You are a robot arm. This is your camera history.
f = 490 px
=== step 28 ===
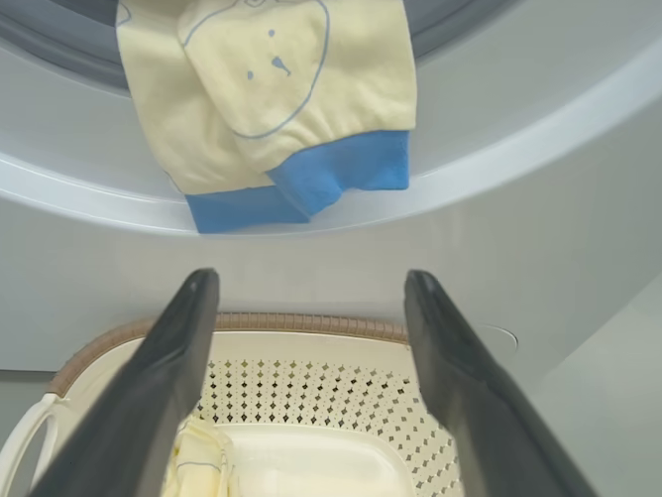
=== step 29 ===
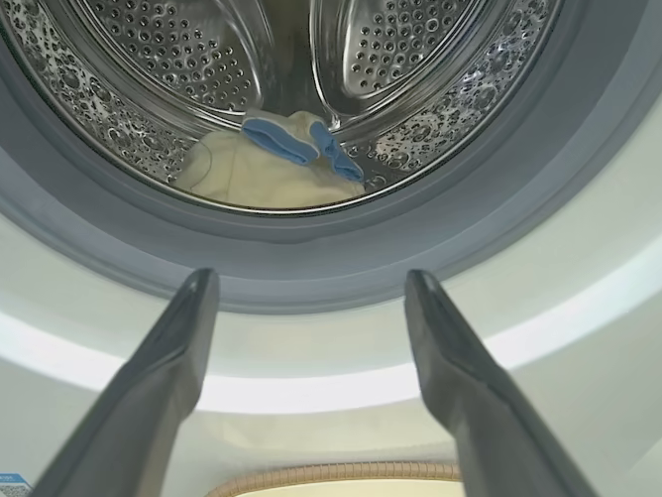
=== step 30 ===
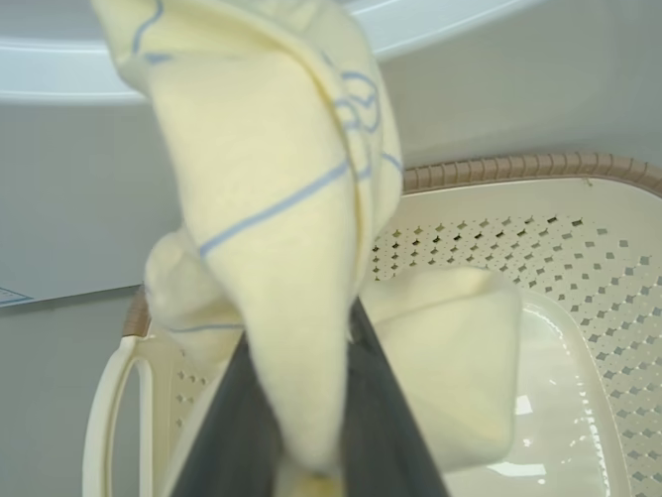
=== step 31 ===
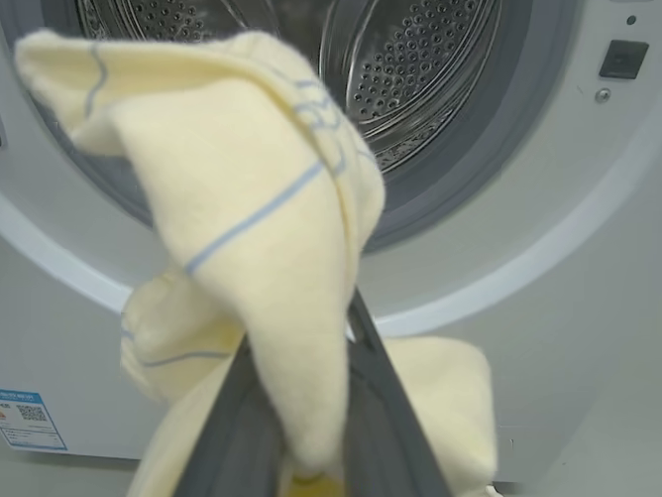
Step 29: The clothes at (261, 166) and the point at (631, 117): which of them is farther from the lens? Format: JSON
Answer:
{"value": "clothes at (261, 166)"}
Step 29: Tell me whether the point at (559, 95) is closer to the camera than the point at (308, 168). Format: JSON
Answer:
{"value": true}
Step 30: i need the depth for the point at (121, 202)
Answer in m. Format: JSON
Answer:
{"value_m": 0.243}
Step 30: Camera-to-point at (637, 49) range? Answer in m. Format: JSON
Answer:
{"value_m": 0.179}
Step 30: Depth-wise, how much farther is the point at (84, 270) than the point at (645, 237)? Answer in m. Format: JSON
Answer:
{"value_m": 0.072}
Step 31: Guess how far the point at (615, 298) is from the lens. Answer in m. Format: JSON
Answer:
{"value_m": 0.378}
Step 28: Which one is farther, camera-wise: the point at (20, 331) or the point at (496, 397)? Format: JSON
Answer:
{"value": "point at (20, 331)"}
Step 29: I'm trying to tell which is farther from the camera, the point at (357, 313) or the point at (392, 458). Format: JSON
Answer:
{"value": "point at (392, 458)"}
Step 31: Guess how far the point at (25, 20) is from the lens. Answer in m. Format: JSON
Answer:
{"value_m": 0.263}
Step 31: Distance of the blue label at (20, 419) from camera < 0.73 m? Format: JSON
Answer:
{"value": true}
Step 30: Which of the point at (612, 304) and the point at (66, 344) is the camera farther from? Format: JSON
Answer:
{"value": "point at (66, 344)"}
